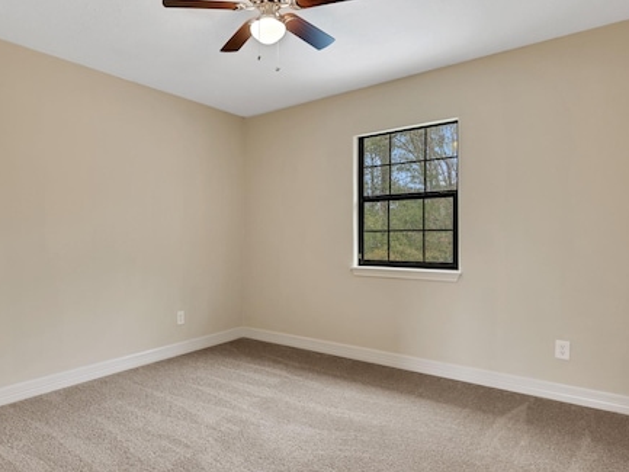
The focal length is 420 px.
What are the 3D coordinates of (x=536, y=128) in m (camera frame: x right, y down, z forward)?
(1.53, -0.75, 3.20)

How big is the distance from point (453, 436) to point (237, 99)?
11.0ft

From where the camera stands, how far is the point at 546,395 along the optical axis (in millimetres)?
3111

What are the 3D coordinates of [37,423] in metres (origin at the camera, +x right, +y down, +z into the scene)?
(-1.69, 1.14, 2.37)

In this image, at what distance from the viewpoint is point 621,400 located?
9.53 ft

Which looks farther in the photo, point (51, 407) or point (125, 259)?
point (125, 259)

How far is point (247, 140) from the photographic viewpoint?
4.76 m

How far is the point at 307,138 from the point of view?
4322 millimetres

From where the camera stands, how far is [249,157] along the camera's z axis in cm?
474

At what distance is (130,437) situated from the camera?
2259 millimetres

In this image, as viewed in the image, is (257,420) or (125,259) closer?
(257,420)

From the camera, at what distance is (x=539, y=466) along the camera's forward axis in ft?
7.21

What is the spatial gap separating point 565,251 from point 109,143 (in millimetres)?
3498

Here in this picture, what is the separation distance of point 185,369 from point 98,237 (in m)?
1.32

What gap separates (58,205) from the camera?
301cm

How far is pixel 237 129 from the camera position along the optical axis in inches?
185

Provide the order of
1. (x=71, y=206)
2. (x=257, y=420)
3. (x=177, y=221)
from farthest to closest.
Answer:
(x=177, y=221) > (x=71, y=206) > (x=257, y=420)

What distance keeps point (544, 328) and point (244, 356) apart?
243 centimetres

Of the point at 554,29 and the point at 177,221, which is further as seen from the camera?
the point at 177,221

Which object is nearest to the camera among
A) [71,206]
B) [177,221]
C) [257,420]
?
[257,420]

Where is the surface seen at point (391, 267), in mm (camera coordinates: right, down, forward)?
(656, 287, 3836)

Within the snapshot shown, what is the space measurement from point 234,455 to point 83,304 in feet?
6.01

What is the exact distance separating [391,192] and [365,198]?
0.85 ft
